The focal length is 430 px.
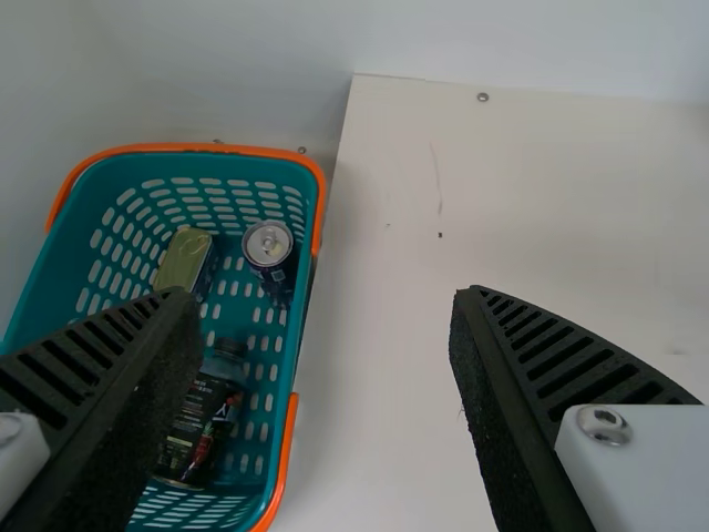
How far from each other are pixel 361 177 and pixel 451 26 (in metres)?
0.198

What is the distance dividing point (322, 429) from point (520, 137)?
39.9 centimetres

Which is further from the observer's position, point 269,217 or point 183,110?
point 183,110

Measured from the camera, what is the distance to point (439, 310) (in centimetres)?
43.8

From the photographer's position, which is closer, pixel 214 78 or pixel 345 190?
pixel 345 190

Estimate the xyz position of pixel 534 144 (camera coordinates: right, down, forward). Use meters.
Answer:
(0.216, -0.137, 0.516)

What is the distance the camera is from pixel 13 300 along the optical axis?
487 mm

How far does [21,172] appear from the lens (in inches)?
18.91

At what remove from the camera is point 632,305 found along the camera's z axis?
435 mm

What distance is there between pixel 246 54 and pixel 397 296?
37.5cm

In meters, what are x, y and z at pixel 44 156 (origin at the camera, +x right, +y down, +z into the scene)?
(-0.364, -0.120, 0.503)

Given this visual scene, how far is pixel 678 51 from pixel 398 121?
1.036ft

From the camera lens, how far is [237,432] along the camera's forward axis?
1.722 feet

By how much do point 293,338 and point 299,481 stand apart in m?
0.130

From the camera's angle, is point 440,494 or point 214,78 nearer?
point 440,494

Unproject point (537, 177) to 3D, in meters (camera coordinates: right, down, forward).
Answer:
(0.212, -0.094, 0.497)

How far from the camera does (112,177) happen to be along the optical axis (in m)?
0.471

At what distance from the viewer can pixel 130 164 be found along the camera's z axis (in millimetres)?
476

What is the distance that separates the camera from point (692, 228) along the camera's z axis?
1.532ft

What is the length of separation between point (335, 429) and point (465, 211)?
268mm

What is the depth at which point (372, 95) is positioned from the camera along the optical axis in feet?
1.808

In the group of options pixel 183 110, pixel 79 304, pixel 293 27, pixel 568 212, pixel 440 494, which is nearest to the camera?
pixel 440 494

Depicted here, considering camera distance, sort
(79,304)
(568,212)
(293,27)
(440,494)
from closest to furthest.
1. (440,494)
2. (79,304)
3. (568,212)
4. (293,27)
